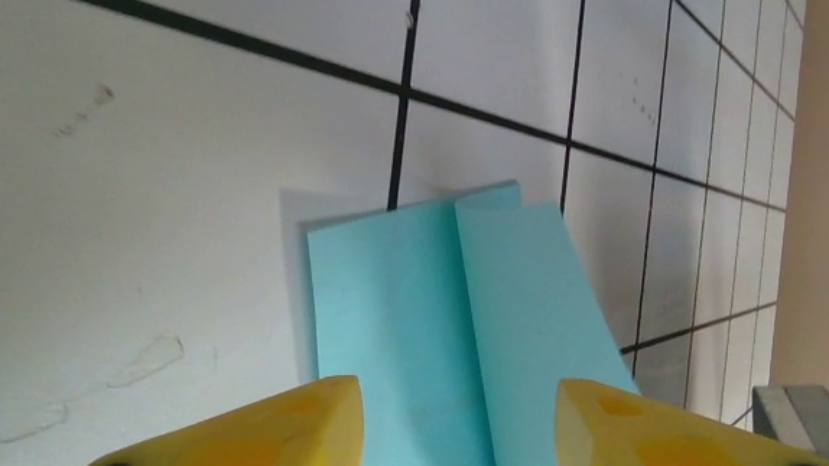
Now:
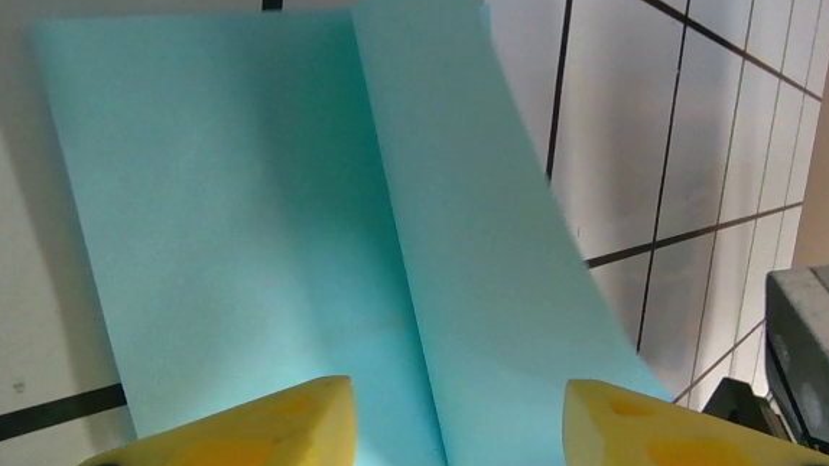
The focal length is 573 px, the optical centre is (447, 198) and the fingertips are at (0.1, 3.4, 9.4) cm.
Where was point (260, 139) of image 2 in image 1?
[383, 285]
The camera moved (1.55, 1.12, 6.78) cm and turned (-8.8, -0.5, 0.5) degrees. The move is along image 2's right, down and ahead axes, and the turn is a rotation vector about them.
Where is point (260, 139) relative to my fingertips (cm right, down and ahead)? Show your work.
Same point in image 1: (383, 285)
Lens distortion: small
With the camera's turn undone = (383, 285) rotated by (8.8, 0.5, -0.5) degrees = (389, 197)
Disparity in x = 389 - 260 = 129 px
Pixels from centre = 389 - 447 = -58 px
Depth = (focal length * move right - pixels from centre * move ahead) / disparity = (573 * 1.55 - (-58) * 6.78) / 129 = (888.15 - (-393.24)) / 129 = 1281.39 / 129 = 9.9 cm
Right of the camera = (x - centre x) * depth / focal length = (260 - 447) * 9.9 / 573 = -3.2 cm
Down from the camera = (y - centre y) * depth / focal length = (139 - 198) * 9.9 / 573 = -1.0 cm
From the fingertips = (right, down, depth) - fingertips = (-3.2, -1.0, 9.9) - (0.1, 3.4, 9.4) = (-3.3, -4.4, 0.5) cm
Between the fingers? no
